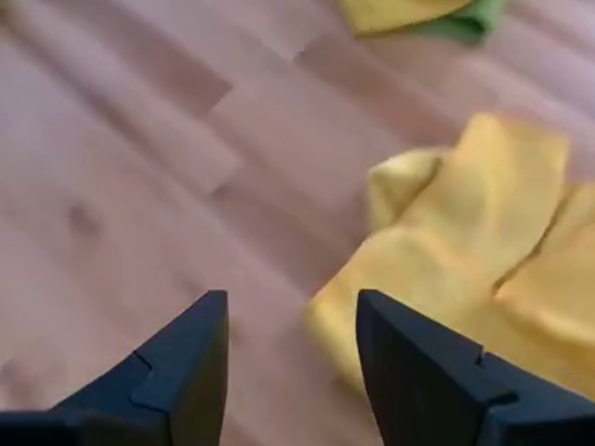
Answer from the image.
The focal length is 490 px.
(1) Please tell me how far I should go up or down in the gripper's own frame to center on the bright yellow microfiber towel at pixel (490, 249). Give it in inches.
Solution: Move the gripper 2.4 inches down.
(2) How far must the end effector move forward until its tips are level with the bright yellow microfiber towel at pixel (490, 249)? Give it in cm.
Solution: 17.6 centimetres in the pointing direction.
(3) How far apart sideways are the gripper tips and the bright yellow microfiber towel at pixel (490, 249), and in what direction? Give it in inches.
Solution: 5.2 inches right, more or less.
